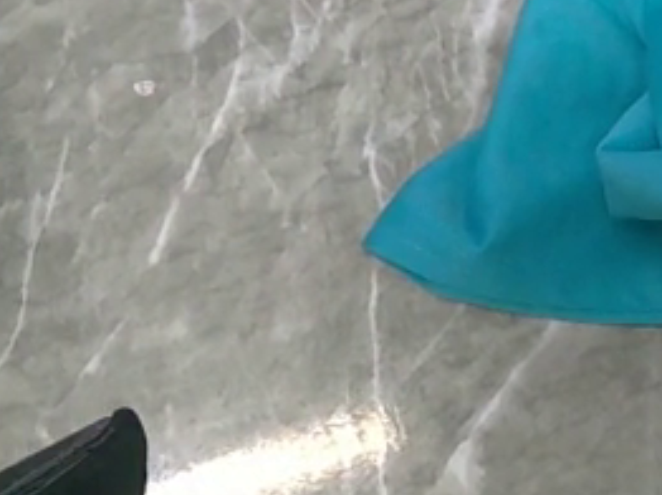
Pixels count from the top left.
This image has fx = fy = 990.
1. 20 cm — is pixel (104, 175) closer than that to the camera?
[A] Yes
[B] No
[B] No
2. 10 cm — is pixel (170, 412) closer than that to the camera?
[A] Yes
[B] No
[B] No
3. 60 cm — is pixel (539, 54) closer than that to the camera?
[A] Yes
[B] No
[A] Yes
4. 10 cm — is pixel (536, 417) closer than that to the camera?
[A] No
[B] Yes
[A] No
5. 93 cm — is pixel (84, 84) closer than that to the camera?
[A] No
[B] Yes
[B] Yes
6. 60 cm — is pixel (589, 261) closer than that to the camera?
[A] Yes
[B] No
[A] Yes
